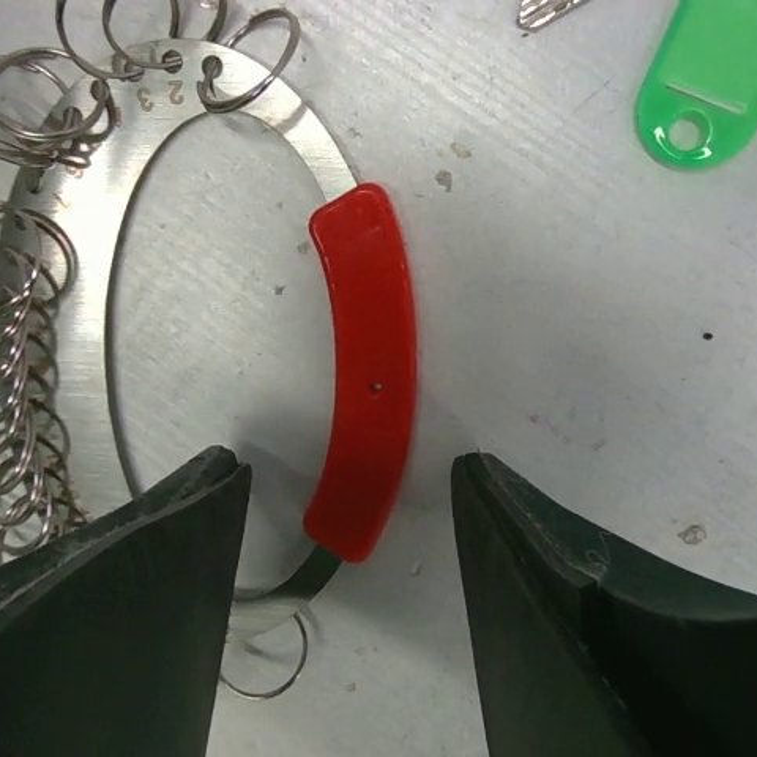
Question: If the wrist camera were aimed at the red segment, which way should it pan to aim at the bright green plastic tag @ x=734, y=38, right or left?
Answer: right

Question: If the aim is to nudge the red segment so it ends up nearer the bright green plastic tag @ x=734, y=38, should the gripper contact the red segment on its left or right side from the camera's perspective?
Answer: left

